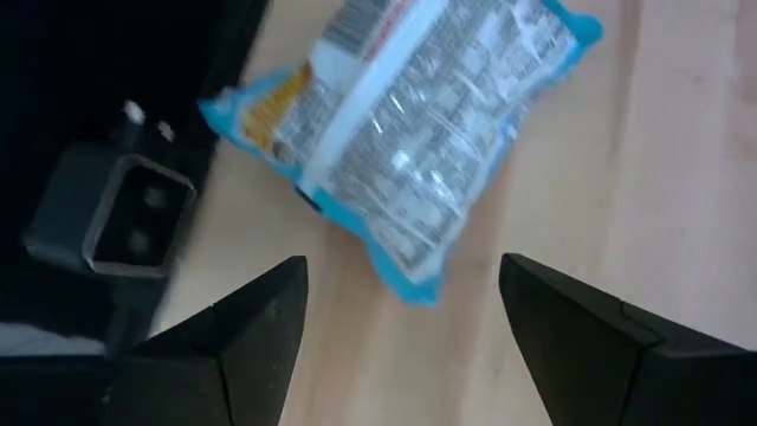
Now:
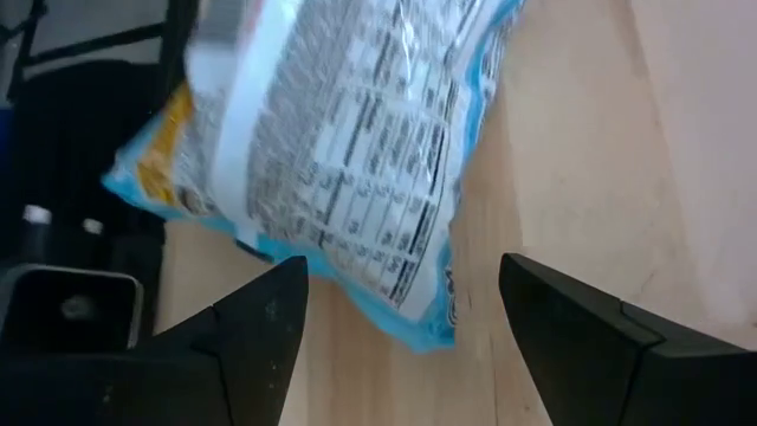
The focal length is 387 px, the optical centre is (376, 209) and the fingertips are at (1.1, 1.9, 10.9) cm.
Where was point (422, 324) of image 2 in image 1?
[420, 289]
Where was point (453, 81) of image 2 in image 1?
[495, 131]
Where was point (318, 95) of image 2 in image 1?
[409, 115]
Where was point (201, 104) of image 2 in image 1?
[319, 88]
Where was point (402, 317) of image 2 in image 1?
[407, 280]
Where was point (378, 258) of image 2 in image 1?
[410, 237]
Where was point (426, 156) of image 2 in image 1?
[464, 181]
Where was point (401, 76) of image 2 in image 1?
[468, 122]
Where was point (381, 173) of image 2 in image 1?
[433, 184]
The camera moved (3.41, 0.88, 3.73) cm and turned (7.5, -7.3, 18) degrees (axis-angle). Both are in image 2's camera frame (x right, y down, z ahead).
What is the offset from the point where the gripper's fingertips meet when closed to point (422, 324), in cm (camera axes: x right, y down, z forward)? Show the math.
In image 1: (420, 289)
Lens distortion: small
With the camera's turn undone = (420, 289) rotated by (-7.5, 7.3, -18) degrees = (505, 319)
Shift in x = 505 - 422 = 83 px
Pixels from centre = 505 - 376 = 129 px
Depth = (focal length × move right - pixels from centre × move ahead) / shift = (387 × 3.41 - 129 × 3.73) / 83 = (1319.67 - 481.17) / 83 = 838.5 / 83 = 10.1 cm
Right of the camera = (x - centre x) × depth / focal length = (422 - 376) × 10.1 / 387 = 1.2 cm
Down from the camera = (y - centre y) × depth / focal length = (324 - 209) × 10.1 / 387 = 3.0 cm
Offset = (right, down, depth) - fingertips = (1.2, 3.0, 10.1) - (1.1, 1.9, 10.9) = (0.1, 1.1, -0.8) cm
Between the fingers? yes
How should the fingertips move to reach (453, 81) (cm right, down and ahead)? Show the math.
In image 1: (495, 131)
Lens distortion: small
With the camera's turn undone = (495, 131) rotated by (-7.5, 7.3, -18) degrees = (524, 138)
Shift in x = 524 - 453 = 71 px
Pixels from centre = 524 - 376 = 148 px
Depth = (focal length × move right - pixels from centre × move ahead) / shift = (387 × 3.41 - 148 × 3.73) / 71 = (1319.67 - 552.04) / 71 = 767.63 / 71 = 10.8 cm
Right of the camera = (x - centre x) × depth / focal length = (453 - 376) × 10.8 / 387 = 2.1 cm
Down from the camera = (y - centre y) × depth / focal length = (81 - 209) × 10.8 / 387 = -3.6 cm
Offset = (right, down, depth) - fingertips = (2.1, -3.6, 10.8) - (1.1, 1.9, 10.9) = (1.0, -5.5, -0.1) cm
Between the fingers? no
